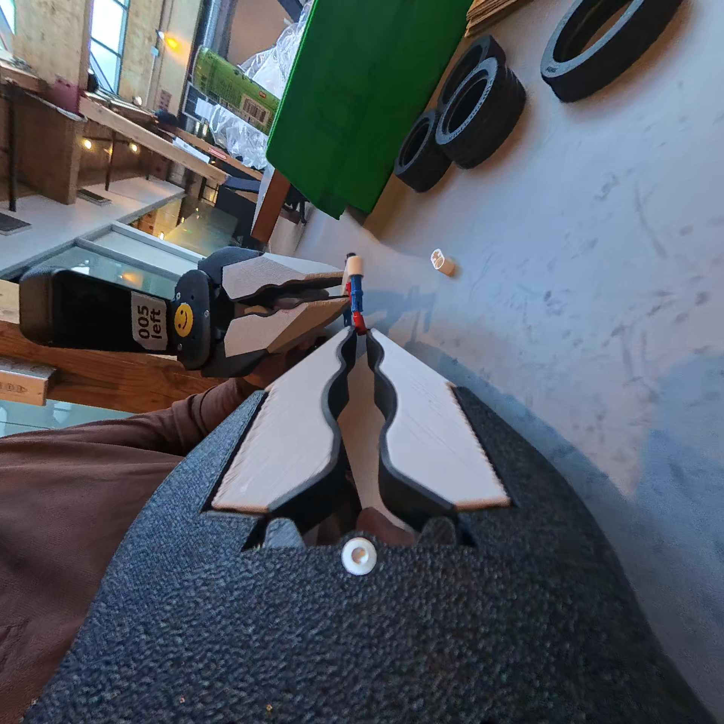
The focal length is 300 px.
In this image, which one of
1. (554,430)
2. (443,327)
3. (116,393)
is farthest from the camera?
(116,393)

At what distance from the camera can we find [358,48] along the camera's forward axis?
21.7 cm

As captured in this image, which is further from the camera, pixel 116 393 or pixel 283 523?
pixel 116 393

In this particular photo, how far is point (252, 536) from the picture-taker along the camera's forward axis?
0.059 m

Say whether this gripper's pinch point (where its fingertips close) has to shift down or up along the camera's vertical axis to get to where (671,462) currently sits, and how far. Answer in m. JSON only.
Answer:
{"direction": "down", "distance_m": 0.039}

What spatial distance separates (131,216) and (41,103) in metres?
1.496

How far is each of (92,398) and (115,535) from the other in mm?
610

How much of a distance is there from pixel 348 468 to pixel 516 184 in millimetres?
196

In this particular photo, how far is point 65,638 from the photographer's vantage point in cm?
19.4

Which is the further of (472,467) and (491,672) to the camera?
(472,467)

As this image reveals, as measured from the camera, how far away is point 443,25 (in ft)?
0.738

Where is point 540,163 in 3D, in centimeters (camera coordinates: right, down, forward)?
(8.0, -8.9, 13.6)

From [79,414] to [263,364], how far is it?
386.9cm

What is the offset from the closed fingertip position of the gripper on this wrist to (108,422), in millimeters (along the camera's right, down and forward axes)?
(-320, 91, 231)

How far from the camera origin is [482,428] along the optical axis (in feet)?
0.271

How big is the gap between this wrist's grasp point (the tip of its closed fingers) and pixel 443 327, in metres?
0.045

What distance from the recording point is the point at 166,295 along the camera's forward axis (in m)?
4.022

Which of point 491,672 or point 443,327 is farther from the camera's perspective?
point 443,327

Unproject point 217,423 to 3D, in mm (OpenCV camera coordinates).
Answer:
(-190, 81, 399)

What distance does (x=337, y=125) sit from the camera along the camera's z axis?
242 mm

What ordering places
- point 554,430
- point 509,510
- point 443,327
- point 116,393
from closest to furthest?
1. point 509,510
2. point 554,430
3. point 443,327
4. point 116,393

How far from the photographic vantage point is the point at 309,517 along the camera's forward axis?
70mm

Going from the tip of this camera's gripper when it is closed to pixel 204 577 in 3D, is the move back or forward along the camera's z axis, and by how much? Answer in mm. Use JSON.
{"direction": "back", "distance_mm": 104}

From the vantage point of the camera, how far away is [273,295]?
0.204m

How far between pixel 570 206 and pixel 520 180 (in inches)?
1.45

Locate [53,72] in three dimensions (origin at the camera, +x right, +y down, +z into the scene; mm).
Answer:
(-3575, -3352, 3518)

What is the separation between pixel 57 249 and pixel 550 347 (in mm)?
4891
